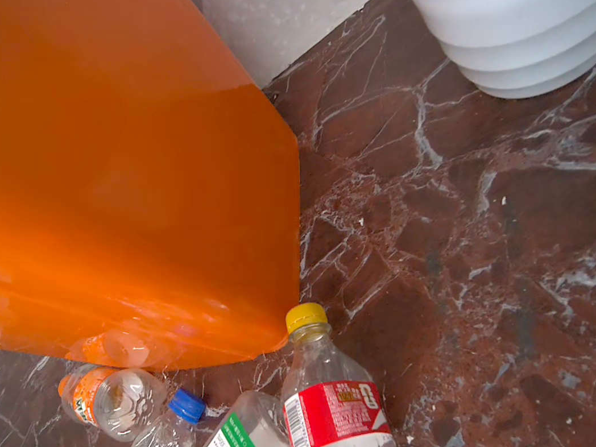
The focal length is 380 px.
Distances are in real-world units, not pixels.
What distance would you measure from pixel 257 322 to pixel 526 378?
171mm

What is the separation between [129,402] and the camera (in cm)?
33.4

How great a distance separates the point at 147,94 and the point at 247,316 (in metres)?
0.153

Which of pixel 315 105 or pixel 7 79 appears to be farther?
pixel 315 105

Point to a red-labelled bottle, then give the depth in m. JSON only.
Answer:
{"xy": [338, 418], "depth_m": 0.214}

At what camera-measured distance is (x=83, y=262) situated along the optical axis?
0.178 meters

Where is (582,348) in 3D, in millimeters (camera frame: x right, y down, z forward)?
(152, 64, 219)

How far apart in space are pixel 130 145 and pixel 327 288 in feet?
0.614

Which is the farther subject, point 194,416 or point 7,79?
point 194,416

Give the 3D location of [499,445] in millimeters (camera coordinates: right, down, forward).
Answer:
(112, 117, 218)

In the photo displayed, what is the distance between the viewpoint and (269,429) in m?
0.254

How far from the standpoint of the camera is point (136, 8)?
24.1 centimetres

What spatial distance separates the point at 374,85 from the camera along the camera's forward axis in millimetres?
388

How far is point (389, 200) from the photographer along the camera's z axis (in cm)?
32.5

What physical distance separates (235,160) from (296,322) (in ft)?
0.407

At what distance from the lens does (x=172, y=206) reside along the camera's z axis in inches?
8.88

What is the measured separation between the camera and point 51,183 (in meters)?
0.164

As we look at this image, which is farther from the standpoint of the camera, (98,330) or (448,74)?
(448,74)
